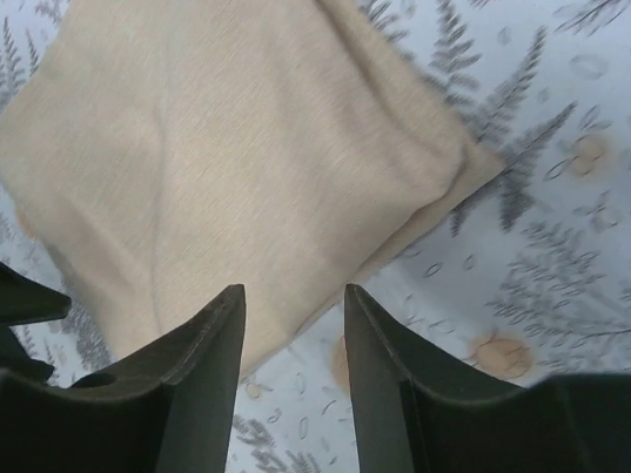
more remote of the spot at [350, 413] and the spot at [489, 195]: spot at [350, 413]
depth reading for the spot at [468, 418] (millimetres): 45
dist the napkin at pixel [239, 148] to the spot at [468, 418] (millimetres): 203
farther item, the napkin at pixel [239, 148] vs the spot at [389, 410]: napkin at pixel [239, 148]
